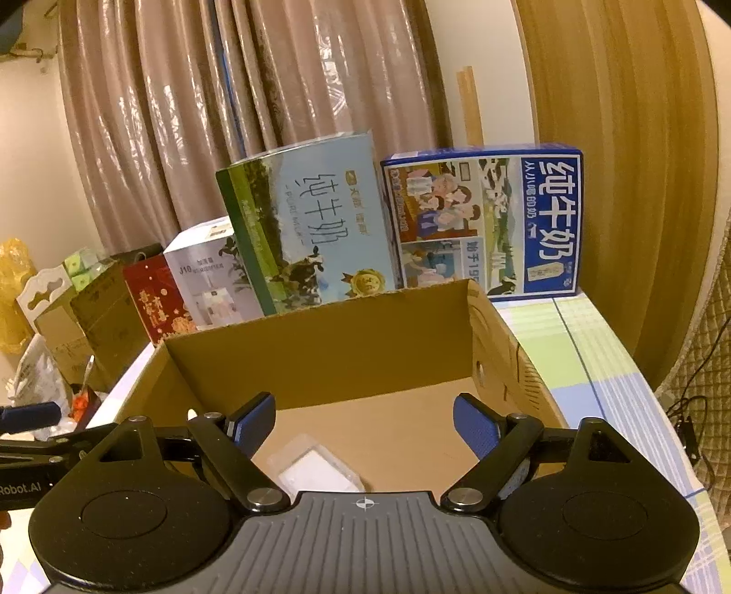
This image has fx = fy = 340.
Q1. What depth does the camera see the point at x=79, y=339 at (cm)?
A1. I'd say 79.8 cm.

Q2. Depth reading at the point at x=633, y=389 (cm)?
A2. That's 28.5 cm.

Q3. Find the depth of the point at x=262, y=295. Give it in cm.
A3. 46.4 cm from the camera.

